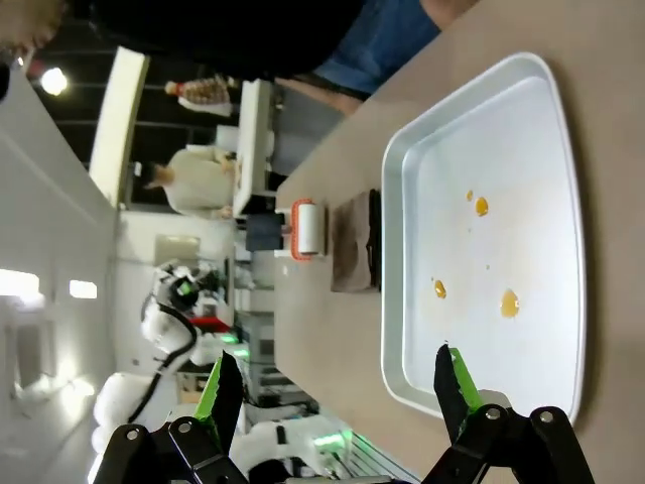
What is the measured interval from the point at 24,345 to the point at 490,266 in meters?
3.31

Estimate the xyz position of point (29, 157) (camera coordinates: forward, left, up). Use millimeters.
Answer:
(2282, 2419, 757)

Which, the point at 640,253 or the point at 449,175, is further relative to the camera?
the point at 449,175

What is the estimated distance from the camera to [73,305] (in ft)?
11.30

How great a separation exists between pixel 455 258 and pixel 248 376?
2124 millimetres

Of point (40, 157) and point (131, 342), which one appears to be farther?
point (131, 342)

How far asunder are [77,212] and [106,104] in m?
2.14

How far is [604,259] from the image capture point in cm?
22.5

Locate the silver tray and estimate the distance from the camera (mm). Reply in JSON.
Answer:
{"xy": [484, 150], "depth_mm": 359}

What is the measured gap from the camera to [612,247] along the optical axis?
218 millimetres

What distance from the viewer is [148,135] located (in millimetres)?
5055

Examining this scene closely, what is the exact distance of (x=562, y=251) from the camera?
0.26 metres

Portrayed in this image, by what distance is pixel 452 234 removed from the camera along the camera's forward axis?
1.336 ft

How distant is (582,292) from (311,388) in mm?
709

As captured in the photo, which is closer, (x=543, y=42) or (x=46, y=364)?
(x=543, y=42)

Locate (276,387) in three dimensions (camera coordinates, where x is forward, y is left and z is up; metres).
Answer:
(2.346, 0.310, -0.925)

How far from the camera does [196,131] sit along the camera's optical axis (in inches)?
209.22

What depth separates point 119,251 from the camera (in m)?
4.86
